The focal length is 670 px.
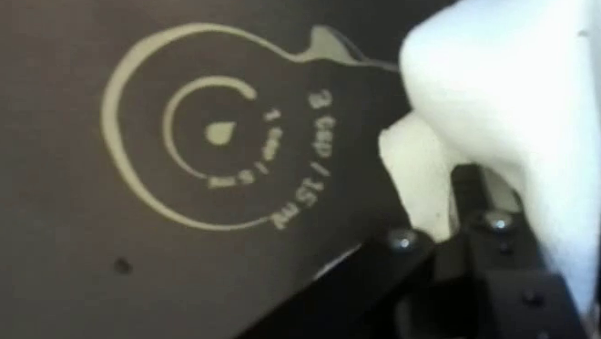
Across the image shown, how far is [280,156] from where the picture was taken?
0.606ft

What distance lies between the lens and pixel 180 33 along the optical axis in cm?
17.6

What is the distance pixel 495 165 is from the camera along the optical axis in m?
0.14

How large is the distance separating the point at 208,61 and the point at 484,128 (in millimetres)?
78

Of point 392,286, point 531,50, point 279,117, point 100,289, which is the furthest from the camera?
point 100,289

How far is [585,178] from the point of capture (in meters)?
0.13

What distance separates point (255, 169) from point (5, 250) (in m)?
0.07

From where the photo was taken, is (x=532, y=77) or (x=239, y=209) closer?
(x=532, y=77)

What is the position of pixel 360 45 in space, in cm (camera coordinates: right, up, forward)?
(1.5, 3.2, 17.0)

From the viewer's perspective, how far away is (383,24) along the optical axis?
16.8 centimetres

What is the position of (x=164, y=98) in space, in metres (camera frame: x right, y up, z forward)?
(-0.035, 0.019, 0.183)

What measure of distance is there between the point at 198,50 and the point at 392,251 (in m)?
0.09

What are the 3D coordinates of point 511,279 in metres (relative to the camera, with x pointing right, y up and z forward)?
(0.032, -0.017, 0.100)

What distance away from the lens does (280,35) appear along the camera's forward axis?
0.567 ft

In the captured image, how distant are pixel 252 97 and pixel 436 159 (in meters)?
0.05

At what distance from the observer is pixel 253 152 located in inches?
7.30

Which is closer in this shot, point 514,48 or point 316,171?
point 514,48

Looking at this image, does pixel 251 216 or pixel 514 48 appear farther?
pixel 251 216

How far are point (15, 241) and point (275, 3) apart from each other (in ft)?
0.33

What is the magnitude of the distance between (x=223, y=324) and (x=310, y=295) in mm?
104

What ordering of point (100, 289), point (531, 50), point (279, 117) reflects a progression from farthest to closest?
point (100, 289) > point (279, 117) > point (531, 50)

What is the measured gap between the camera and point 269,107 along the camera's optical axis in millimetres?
180

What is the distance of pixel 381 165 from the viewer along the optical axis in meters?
0.18
